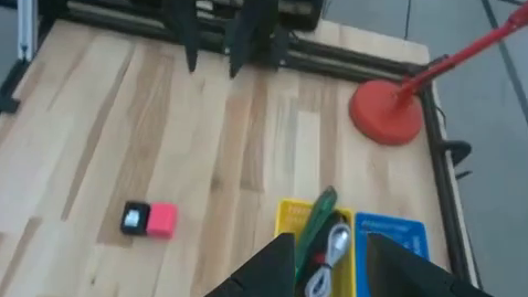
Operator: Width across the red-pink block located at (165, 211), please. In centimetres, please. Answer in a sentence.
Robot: The breadth of the red-pink block located at (165, 211) is about 3.4 cm.
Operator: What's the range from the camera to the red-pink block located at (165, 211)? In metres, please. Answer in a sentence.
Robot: Measured from the camera, the red-pink block located at (165, 211) is 0.484 m away.
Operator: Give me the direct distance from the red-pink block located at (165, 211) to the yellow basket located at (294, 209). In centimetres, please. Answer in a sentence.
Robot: The distance of the red-pink block located at (165, 211) from the yellow basket located at (294, 209) is about 17.8 cm.
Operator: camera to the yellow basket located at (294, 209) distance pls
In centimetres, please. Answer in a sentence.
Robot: Measured from the camera, the yellow basket located at (294, 209) is 52.4 cm away.
